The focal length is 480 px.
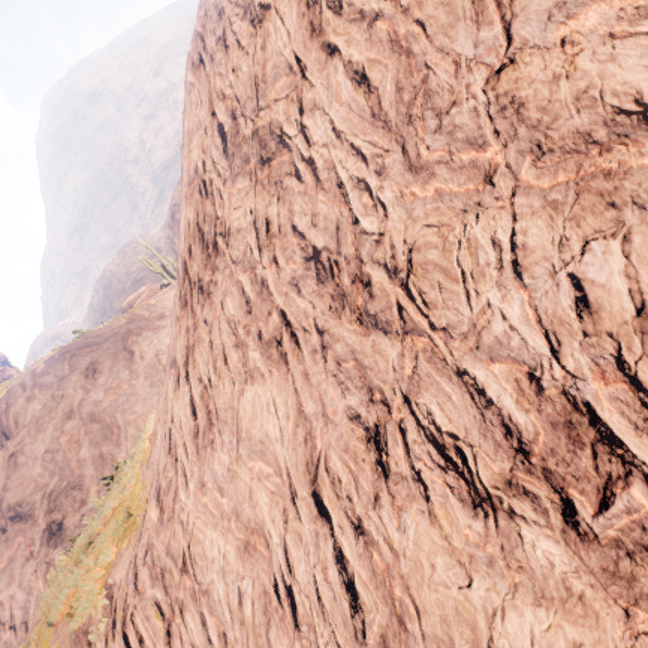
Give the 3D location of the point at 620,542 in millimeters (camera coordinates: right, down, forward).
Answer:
(1397, 1030, 2191)

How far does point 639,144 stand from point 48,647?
9764 mm

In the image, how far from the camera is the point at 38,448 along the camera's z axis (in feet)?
76.2

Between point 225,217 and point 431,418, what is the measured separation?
4262 millimetres

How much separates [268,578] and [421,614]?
6.23 feet

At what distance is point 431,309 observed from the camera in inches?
127

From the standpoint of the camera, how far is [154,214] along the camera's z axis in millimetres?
79170

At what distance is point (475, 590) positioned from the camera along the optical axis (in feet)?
8.94

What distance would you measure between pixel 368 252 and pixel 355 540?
2202 millimetres

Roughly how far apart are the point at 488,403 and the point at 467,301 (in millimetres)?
649

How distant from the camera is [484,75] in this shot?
301cm

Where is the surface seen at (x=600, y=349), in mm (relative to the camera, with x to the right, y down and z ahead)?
(1400, 130, 2380)

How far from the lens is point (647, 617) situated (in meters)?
2.08

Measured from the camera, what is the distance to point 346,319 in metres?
3.92

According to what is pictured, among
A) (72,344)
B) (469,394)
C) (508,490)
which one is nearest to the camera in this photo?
(508,490)

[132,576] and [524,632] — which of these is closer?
[524,632]

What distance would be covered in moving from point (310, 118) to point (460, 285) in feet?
8.08

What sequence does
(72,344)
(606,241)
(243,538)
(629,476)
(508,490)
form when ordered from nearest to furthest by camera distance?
(629,476), (606,241), (508,490), (243,538), (72,344)

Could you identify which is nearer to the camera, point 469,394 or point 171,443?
point 469,394

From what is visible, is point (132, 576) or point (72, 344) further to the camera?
point (72, 344)

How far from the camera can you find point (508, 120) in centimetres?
287

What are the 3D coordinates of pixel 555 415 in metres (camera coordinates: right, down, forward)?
(1.23, 0.49, 2.50)

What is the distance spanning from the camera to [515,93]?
2.84 m
